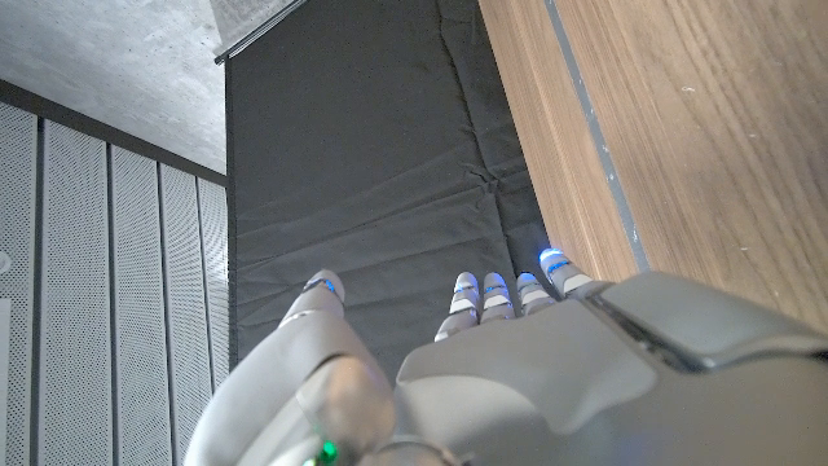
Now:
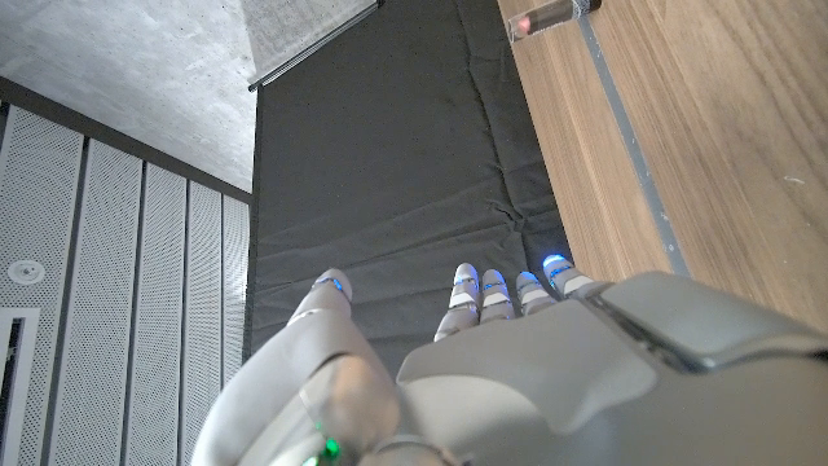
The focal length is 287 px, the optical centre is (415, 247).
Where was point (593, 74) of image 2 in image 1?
[546, 23]
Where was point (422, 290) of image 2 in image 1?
[403, 255]
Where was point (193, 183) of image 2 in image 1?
[163, 166]
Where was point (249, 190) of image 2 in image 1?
[223, 172]
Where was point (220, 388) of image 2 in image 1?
[210, 377]
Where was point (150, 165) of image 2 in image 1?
[115, 147]
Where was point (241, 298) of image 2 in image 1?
[224, 282]
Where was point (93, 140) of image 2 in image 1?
[48, 121]
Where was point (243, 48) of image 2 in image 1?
[206, 16]
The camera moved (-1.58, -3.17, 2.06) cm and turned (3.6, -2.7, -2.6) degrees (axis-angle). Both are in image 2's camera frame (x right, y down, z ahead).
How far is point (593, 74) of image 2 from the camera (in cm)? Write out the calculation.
Same point in image 1: (546, 23)
Lens distortion: small, but non-square pixels can throw off triangulation
Depth by eye: about 28.4 cm
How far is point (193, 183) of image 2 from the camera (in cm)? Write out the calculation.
Same point in image 1: (163, 166)
Lens distortion: small
Without the rotation = (163, 166) rotated by (-3.6, 2.7, 2.6) degrees = (193, 177)
Disparity in y = 177 - 183 = -6 px, too small to triangulate
Depth by eye: about 155.4 cm
